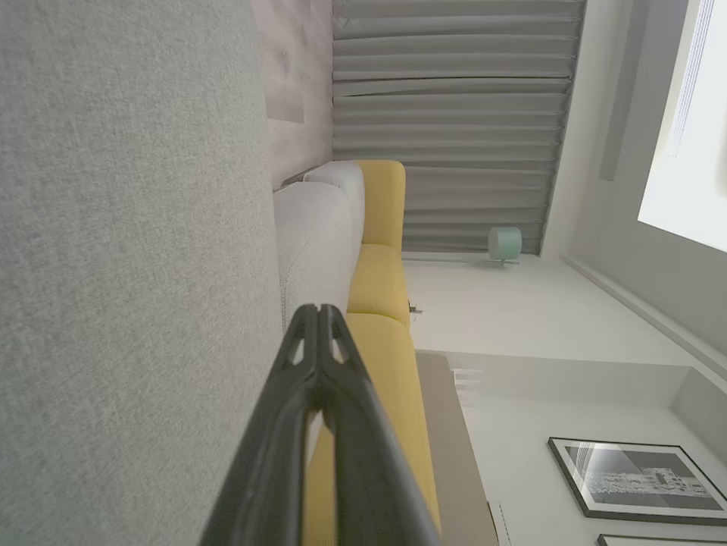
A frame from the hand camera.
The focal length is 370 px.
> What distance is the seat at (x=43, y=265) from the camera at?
about 0.4 ft
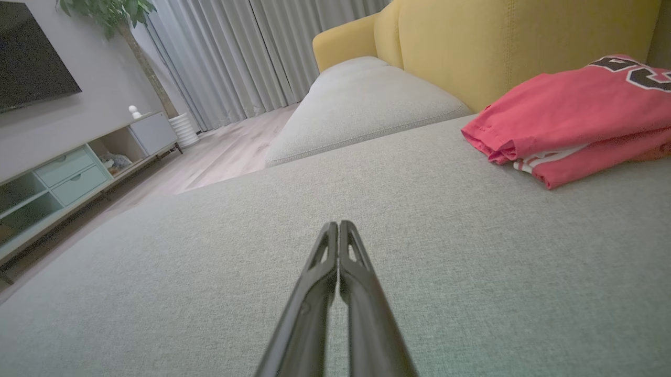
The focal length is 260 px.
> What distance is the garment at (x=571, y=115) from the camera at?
about 0.8 ft
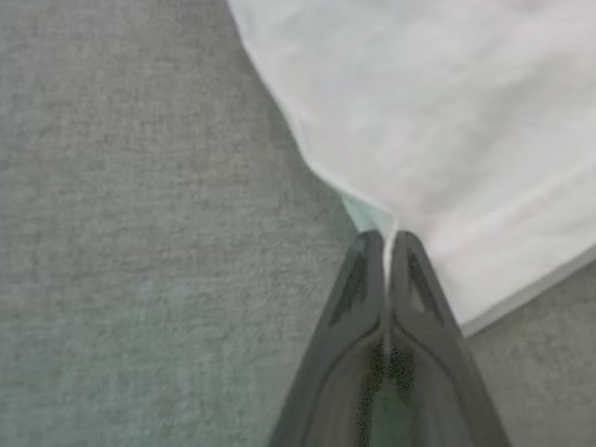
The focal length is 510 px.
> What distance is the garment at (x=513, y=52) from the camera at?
about 0.4 ft
